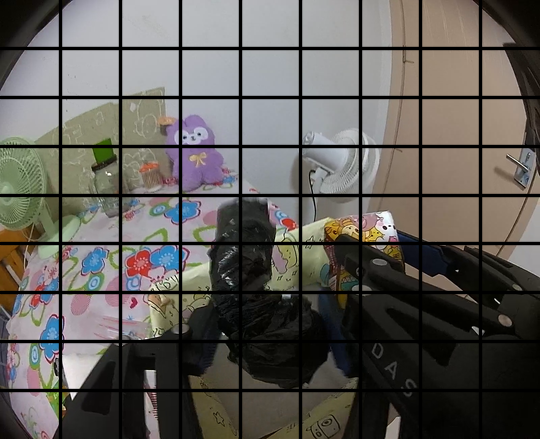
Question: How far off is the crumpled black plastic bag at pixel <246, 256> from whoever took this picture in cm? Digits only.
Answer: 9.2

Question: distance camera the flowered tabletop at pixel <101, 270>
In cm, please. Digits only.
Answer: 27.3

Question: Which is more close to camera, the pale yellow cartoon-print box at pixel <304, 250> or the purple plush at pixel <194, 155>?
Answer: pale yellow cartoon-print box

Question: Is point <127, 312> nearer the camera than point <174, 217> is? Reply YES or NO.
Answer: YES

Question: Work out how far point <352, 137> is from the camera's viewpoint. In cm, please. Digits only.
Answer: 62.8

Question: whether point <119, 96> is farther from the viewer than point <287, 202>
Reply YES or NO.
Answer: NO

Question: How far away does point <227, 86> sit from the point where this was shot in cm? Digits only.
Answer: 49.7

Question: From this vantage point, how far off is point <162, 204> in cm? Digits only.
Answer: 43.6

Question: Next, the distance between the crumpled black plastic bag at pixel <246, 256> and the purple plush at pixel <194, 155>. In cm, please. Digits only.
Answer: 45.9

